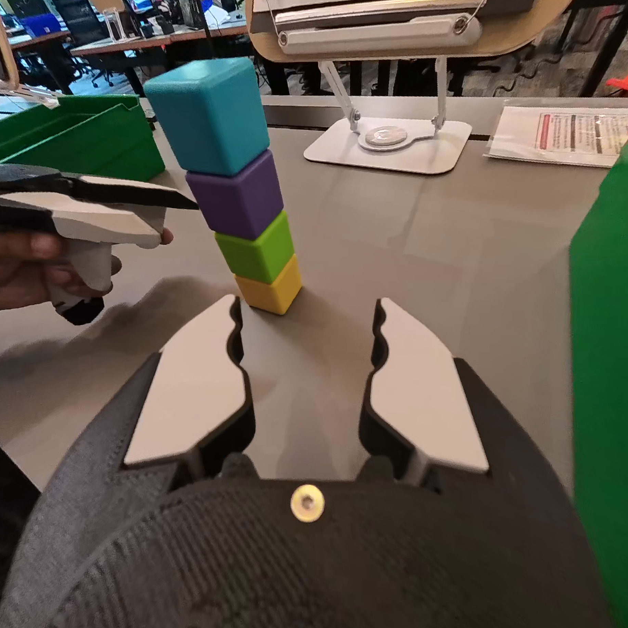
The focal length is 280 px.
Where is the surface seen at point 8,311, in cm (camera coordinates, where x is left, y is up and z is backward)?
(34.1, 0.4, -30.0)

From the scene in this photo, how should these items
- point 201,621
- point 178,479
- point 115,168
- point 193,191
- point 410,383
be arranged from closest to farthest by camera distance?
point 201,621
point 178,479
point 410,383
point 193,191
point 115,168

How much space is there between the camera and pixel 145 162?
17.33 inches

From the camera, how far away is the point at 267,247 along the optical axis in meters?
0.195

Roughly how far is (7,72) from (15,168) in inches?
38.46

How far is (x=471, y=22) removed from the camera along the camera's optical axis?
0.238 m

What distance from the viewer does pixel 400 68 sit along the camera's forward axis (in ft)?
6.095

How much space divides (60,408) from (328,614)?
0.277 meters

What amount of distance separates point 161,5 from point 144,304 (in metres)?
2.797

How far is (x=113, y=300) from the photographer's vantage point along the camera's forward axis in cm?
29.0

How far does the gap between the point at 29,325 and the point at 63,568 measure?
35.2 cm

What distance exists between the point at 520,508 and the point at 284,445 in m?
0.151

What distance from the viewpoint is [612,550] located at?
0.115 meters

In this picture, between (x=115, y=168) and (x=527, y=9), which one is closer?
(x=527, y=9)

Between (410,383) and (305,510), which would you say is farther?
(410,383)

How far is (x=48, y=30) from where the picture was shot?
9.298 feet

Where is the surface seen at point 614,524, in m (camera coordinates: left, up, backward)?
(-0.125, -0.088, -0.118)

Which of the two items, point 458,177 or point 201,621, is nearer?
point 201,621

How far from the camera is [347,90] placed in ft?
9.302

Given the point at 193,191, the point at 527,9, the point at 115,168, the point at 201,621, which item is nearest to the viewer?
the point at 201,621

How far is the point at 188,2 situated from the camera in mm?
1592

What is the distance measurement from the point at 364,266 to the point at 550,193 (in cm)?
23.1

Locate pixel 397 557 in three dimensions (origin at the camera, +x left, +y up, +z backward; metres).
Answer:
(-0.013, -0.039, -0.045)
